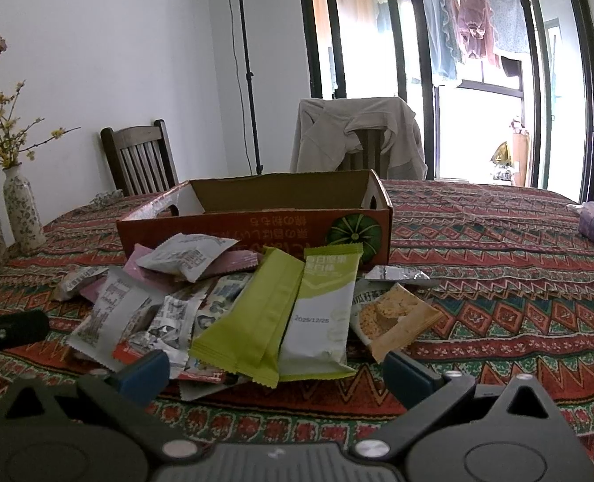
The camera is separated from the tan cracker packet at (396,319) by 22.0 cm.
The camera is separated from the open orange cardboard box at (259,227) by 34.3 cm.
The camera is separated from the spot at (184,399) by 17.9 cm.
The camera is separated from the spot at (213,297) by 23.9 cm.
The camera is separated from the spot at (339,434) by 15.9 cm.
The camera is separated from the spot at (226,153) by 205.8 cm.
